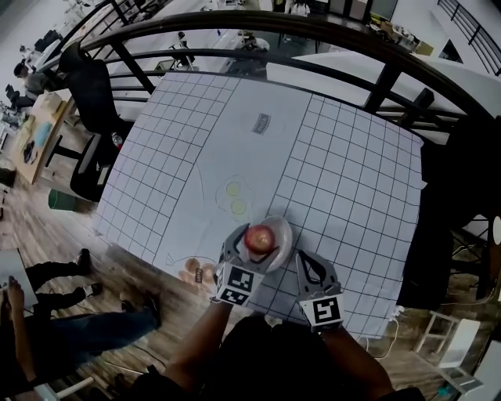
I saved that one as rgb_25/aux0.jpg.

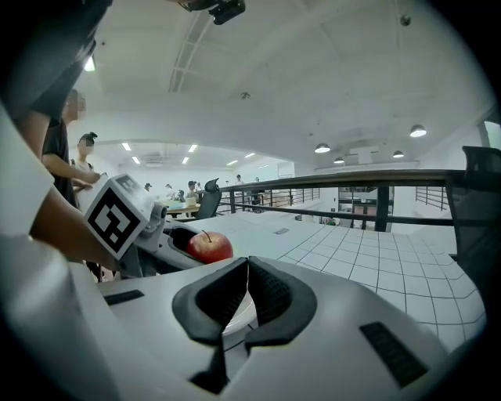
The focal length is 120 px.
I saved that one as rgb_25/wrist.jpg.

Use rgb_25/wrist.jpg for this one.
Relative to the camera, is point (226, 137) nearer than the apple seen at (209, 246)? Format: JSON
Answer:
{"estimate": false}
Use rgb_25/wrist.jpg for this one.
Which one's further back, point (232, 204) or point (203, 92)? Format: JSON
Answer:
{"estimate": "point (203, 92)"}
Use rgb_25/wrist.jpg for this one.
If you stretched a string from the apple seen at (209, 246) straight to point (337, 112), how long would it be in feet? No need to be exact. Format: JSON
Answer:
{"estimate_ft": 14}
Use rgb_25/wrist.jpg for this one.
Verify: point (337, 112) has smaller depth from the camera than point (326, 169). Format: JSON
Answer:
{"estimate": true}
